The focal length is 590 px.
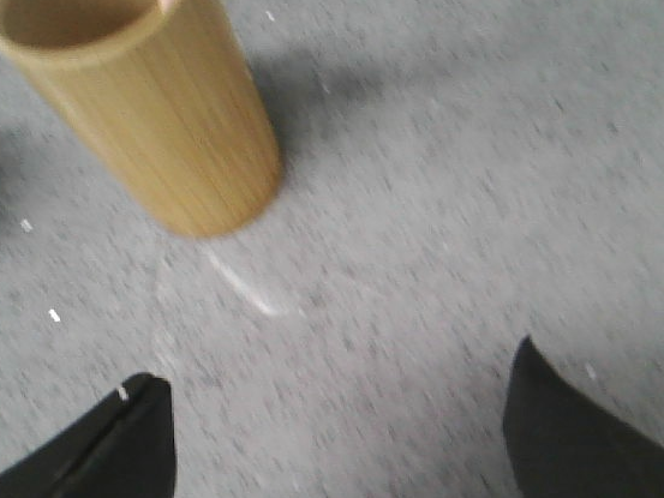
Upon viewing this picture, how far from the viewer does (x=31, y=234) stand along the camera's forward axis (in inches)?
13.05

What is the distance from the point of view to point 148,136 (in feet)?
0.741

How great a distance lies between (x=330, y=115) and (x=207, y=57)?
0.127 meters

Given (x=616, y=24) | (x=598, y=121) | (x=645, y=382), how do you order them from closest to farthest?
(x=645, y=382) < (x=598, y=121) < (x=616, y=24)

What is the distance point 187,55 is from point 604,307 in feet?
0.665

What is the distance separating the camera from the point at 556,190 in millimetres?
291

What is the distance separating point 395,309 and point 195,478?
0.118 m

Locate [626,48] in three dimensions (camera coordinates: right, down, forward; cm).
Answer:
(15.6, -10.6, 31.8)

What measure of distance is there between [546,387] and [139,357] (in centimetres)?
23.3

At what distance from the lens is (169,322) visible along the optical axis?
0.296 metres

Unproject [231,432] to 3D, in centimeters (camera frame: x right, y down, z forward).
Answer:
(-4.6, 8.3, 26.9)

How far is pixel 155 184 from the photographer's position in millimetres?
256

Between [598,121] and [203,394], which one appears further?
[598,121]

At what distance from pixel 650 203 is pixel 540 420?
0.221 meters

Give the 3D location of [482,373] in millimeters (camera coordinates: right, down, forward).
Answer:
(66, 55, 262)

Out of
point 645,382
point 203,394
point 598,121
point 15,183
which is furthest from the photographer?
point 15,183

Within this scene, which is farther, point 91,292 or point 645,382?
point 91,292

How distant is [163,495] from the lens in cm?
11.0

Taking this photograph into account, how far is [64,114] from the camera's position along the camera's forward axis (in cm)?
22.1

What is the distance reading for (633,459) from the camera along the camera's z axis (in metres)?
0.079

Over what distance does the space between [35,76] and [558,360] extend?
233mm

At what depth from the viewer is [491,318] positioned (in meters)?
0.271
